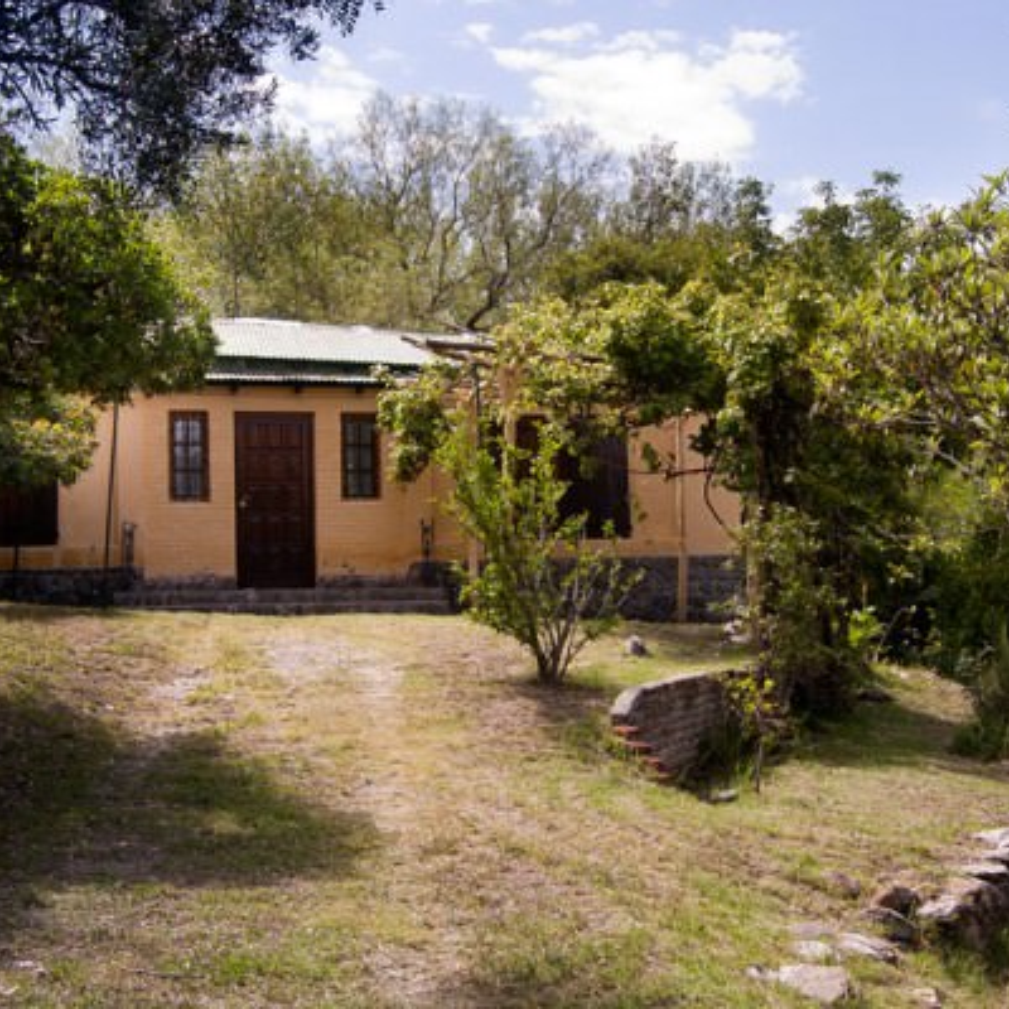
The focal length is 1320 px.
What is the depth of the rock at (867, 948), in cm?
594.9
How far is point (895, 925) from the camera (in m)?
6.316
